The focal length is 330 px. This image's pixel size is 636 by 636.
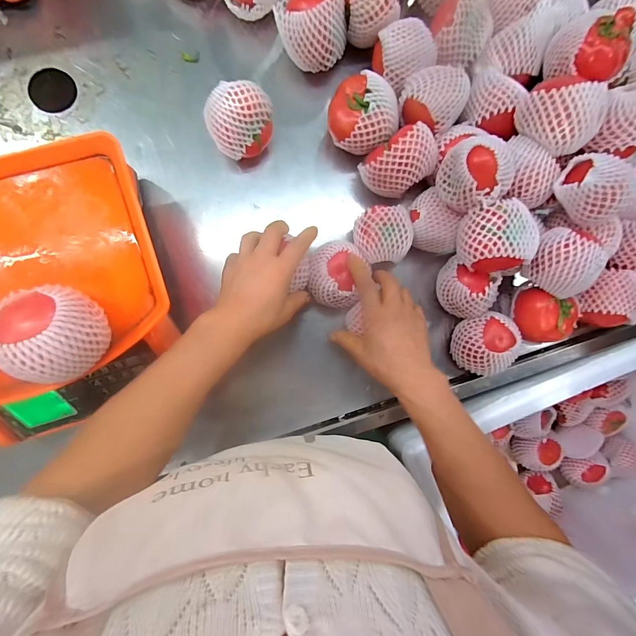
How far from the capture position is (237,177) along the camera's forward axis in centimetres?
46.0

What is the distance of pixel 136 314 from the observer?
1.093 ft

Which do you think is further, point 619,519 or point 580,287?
point 619,519

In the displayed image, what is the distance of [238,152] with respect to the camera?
16.46 inches

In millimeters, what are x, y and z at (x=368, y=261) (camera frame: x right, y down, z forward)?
(65, -72, 424)

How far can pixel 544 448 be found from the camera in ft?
2.103

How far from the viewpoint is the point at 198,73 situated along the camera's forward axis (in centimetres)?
45.3

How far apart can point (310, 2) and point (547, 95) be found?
29.2 centimetres

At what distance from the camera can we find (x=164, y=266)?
0.452 meters

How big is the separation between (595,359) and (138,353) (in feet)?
1.986

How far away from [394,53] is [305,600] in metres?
0.543

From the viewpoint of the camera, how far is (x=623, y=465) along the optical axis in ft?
2.101

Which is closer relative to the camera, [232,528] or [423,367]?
[232,528]

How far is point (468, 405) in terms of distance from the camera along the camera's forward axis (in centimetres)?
46.8

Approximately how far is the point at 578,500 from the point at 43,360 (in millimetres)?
921

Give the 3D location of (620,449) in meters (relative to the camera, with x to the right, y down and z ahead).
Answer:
(0.585, 0.255, 0.647)

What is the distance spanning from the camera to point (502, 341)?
16.79 inches

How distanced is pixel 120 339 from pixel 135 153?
0.884ft

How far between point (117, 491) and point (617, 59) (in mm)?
692

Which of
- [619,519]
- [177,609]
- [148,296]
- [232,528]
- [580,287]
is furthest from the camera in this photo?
[619,519]

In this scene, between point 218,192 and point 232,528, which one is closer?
point 232,528

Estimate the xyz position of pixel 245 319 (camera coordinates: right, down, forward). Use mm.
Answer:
(-75, 1, 345)

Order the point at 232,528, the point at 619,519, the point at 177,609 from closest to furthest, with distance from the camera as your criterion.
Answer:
the point at 177,609 < the point at 232,528 < the point at 619,519
